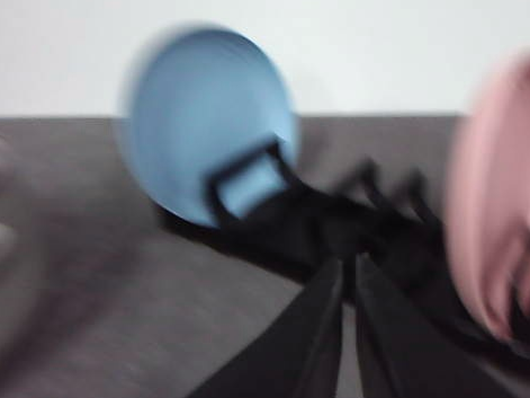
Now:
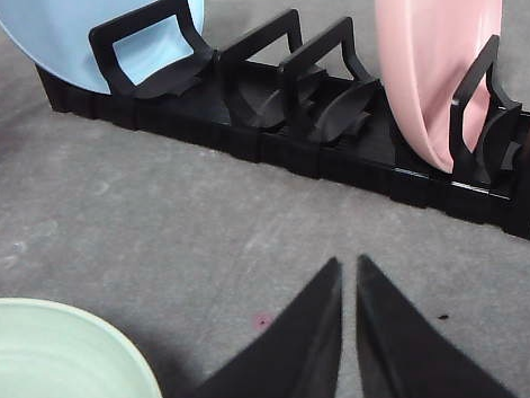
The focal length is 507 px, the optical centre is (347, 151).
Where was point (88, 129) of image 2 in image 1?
[192, 253]
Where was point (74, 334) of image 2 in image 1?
out of view
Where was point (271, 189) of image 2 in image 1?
hidden
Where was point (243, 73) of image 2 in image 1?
[322, 204]
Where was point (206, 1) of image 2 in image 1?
[289, 119]
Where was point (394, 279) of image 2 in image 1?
out of view
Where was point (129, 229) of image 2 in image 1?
hidden
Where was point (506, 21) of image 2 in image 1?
out of view
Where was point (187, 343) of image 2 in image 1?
out of view
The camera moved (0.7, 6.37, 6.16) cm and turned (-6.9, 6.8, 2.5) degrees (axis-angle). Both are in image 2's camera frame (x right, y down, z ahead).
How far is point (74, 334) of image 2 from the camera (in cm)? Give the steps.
Match in image 1: out of view, so can't triangulate
Depth ≈ 22.3 cm
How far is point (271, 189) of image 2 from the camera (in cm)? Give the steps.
Match in image 1: hidden, so can't triangulate
Depth ≈ 33.9 cm
